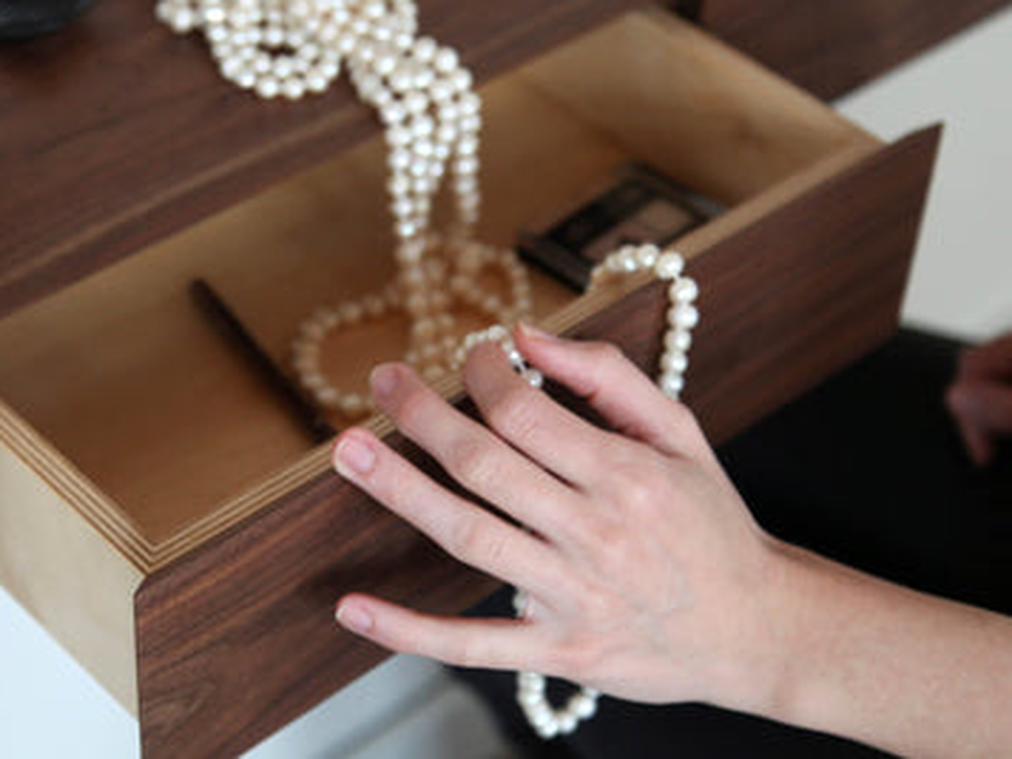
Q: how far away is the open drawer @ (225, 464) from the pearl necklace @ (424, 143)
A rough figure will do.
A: about 15 centimeters
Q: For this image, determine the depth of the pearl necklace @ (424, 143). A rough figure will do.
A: about 107 centimeters
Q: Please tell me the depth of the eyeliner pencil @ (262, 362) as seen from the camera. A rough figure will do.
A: about 111 centimeters
